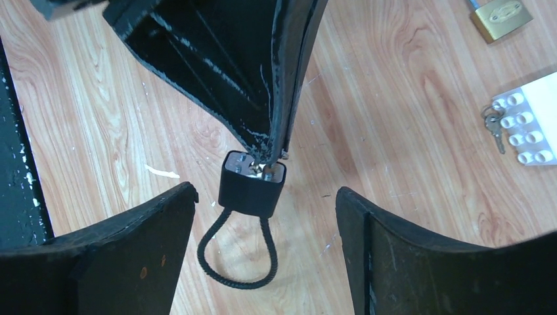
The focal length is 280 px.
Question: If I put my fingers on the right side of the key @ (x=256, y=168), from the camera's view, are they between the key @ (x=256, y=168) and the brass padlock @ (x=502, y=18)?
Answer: yes

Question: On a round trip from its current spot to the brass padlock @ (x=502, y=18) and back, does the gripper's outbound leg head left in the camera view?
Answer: no

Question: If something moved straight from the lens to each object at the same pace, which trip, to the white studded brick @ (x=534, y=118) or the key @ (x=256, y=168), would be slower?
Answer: the white studded brick

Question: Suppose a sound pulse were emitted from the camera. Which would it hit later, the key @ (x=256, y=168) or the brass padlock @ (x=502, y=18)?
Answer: the brass padlock

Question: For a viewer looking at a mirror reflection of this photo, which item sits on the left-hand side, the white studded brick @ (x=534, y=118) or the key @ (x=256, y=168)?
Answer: the white studded brick

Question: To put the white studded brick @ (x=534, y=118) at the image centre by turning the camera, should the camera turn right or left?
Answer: right

